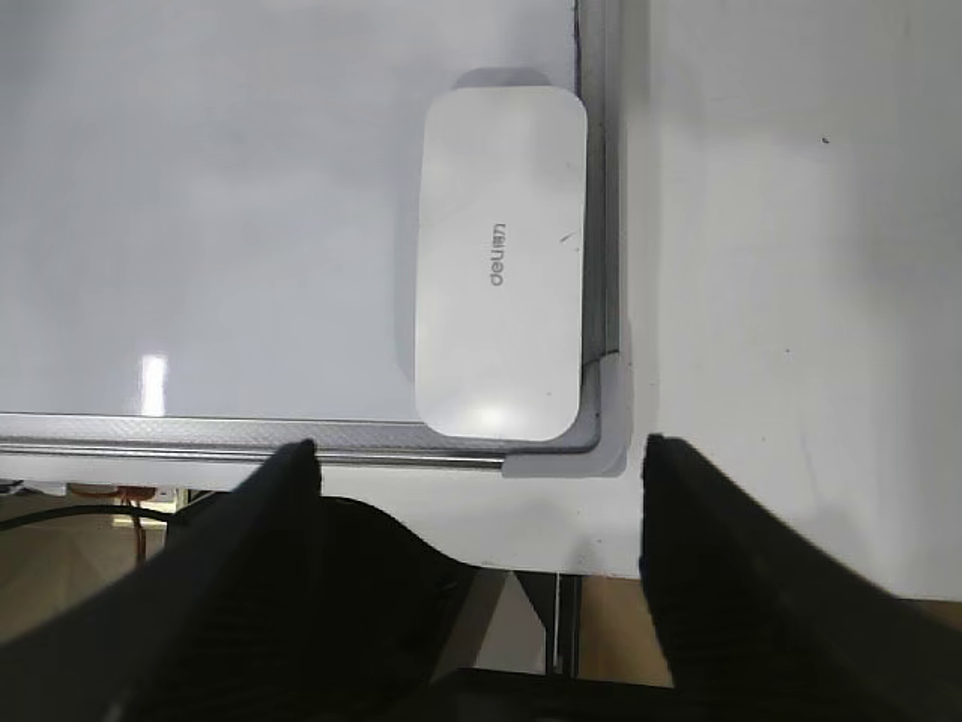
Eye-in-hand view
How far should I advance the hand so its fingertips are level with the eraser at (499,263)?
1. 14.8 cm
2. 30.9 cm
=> 1
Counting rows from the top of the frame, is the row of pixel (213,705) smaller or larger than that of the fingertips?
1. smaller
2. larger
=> 2
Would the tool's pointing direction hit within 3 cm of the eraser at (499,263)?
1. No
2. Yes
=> 2
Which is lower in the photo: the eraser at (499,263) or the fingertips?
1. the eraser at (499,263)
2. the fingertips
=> 2
